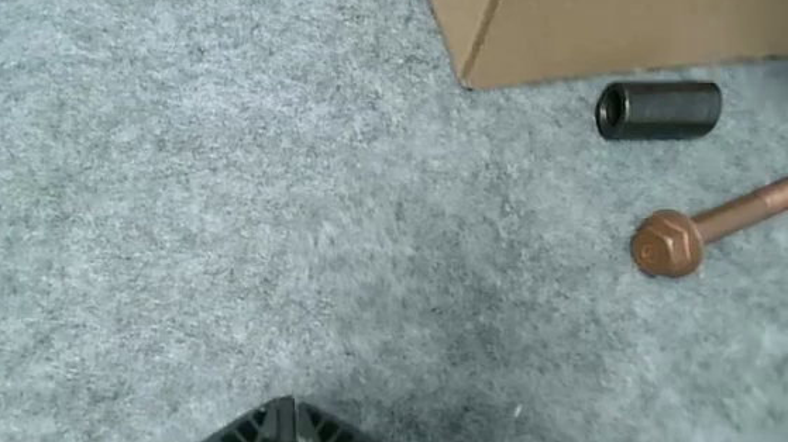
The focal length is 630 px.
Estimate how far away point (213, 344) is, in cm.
17.0
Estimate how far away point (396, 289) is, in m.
0.183
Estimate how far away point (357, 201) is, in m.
0.193
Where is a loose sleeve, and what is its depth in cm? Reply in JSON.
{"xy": [657, 111], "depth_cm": 20.4}
